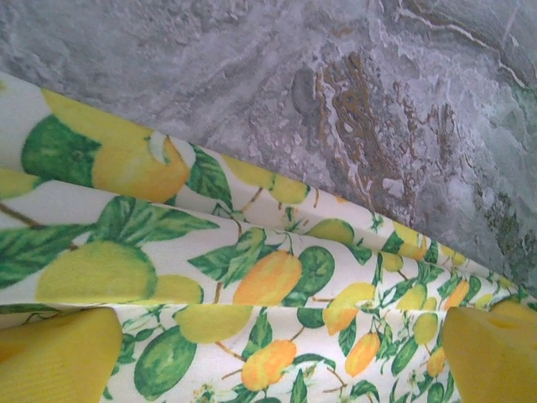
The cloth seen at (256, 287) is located 0.012 m from the end effector's fingertips.
